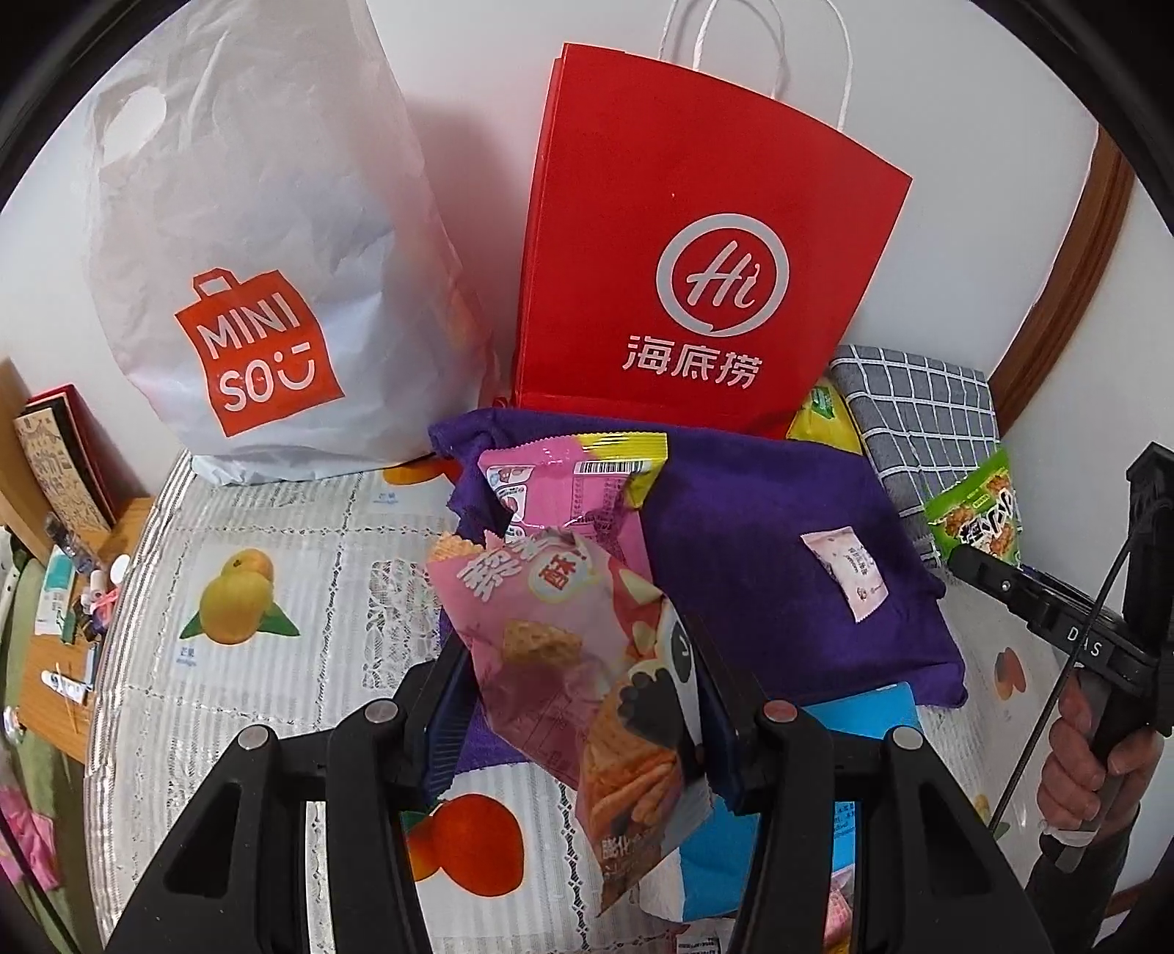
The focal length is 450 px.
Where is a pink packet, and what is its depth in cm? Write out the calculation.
Pixel: (588, 485)
Endpoints: (489, 483), (642, 504)
Apparent span = √((642 − 489)² + (504 − 483)²) = 154 px
Physical span ≈ 8.2 cm
Distance from the camera = focal length × physical span ÷ apparent span = 450 × 8.2 ÷ 154 = 24.0 cm
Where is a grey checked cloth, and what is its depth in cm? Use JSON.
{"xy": [923, 415], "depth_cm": 37.9}
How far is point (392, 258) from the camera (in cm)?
17.5
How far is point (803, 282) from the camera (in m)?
0.231
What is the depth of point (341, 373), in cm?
20.8
